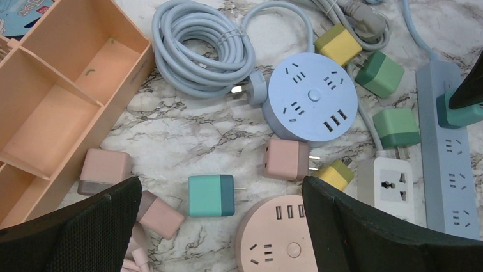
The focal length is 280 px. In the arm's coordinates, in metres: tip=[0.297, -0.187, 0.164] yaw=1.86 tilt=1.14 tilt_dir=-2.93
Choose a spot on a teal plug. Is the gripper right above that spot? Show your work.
Teal plug: pixel (211, 189)
Spot straight below the gripper: (205, 199)
Error right in the picture ≈ 0.005 m
Error up in the picture ≈ 0.010 m
Picture right, in the arm's axes = (cos(yaw), sin(yaw)) = (cos(1.86), sin(1.86)) = (-0.285, 0.958)
Picture up, in the arm's axes = (-sin(yaw), cos(yaw)) = (-0.958, -0.285)
Move = error right × picture right + error up × picture up = 0.005 × (-0.285, 0.958) + 0.010 × (-0.958, -0.285) = (-0.011, 0.002) m
Goal = tip + move = (0.297, -0.187) + (-0.011, 0.002) = (0.286, -0.185) m
Distance to move = √((-0.011)² + 0.002²) = 0.011 m
Lined up (within 0.02 m)? 0.011 < 0.02, so yes
